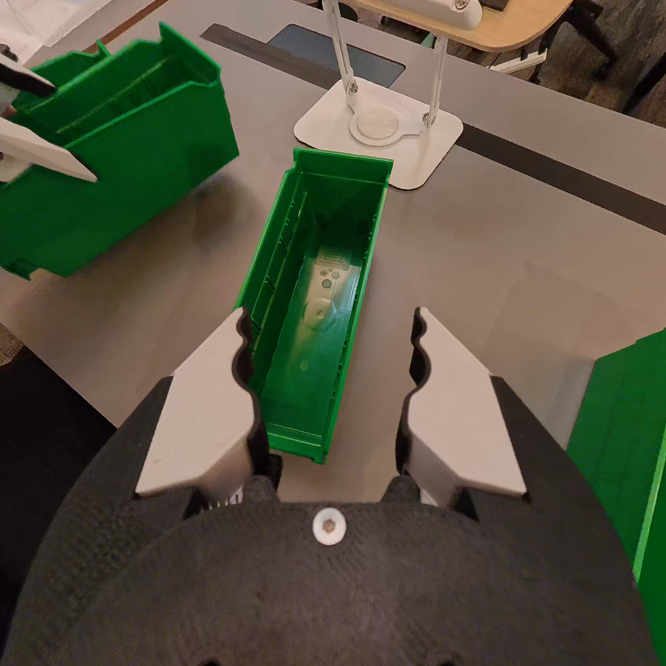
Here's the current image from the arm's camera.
How far into the scene is the grey table located at x=486, y=270, counting from the camera (centimeters)? Digits only.
35.1

the depth at pixel x=359, y=66 (centimeters)? Digits only.
48.7

Next: pixel x=206, y=579 or pixel x=642, y=117, which is closer to the camera?
pixel x=206, y=579

Say which is nearer to the lens: pixel x=183, y=161 or pixel x=463, y=474.
pixel x=463, y=474

